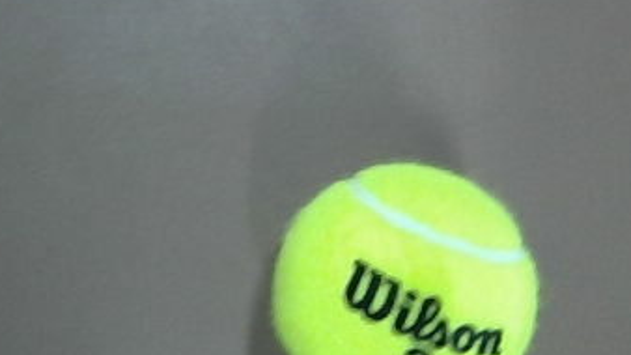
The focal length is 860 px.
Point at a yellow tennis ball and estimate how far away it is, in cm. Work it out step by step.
Pixel: (404, 271)
Endpoints: (289, 354), (522, 238)
Apparent span = sqrt((522 - 289)**2 + (354 - 238)**2) = 260 px
Physical span ~ 6.8 cm
Distance = focal length * physical span / apparent span = 860 * 6.8 / 260 = 22.5 cm
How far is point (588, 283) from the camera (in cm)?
27.6
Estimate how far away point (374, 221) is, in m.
0.21
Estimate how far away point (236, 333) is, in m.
0.26
